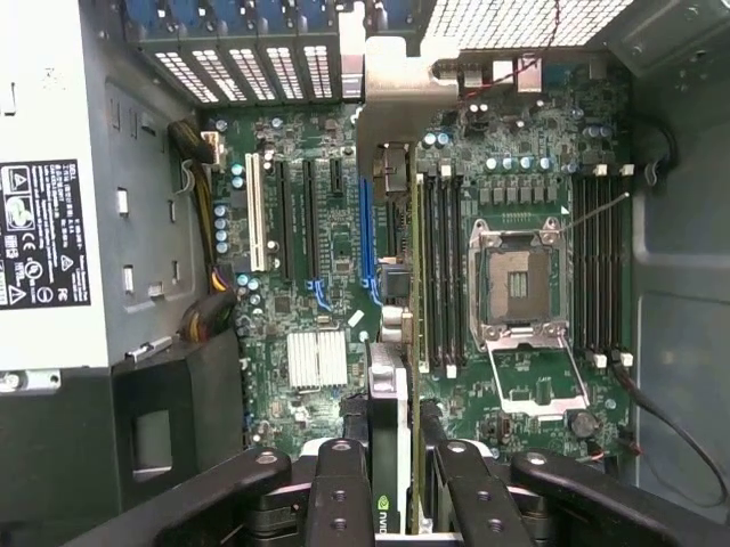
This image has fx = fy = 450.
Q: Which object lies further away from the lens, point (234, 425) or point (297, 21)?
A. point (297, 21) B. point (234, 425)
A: B. point (234, 425)
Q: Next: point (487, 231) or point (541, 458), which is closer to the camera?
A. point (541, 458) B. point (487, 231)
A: A. point (541, 458)
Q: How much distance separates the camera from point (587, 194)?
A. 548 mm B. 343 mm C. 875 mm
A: B. 343 mm
